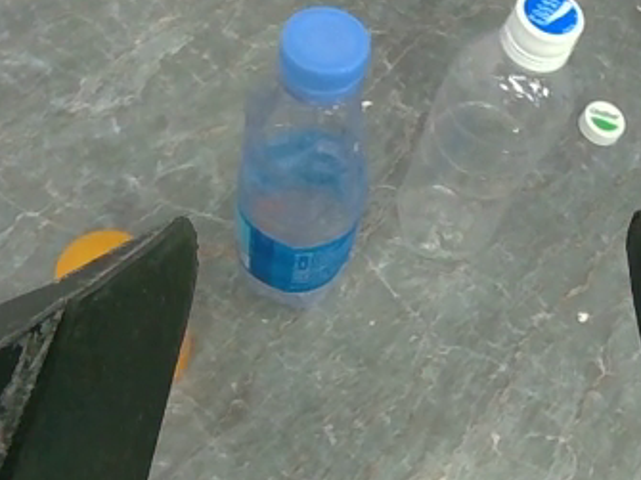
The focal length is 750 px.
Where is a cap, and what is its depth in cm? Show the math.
Pixel: (326, 43)
Opposite edges: (325, 8), (325, 102)
Size in pixels = 102 - 8 = 94 px
Actual size ≈ 3.5 cm
Distance from the camera = focal length · actual size / size in pixels = 750 · 3.5 / 94 = 27.9 cm
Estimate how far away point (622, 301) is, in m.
0.491
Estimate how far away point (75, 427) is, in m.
0.096
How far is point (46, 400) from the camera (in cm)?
8.8
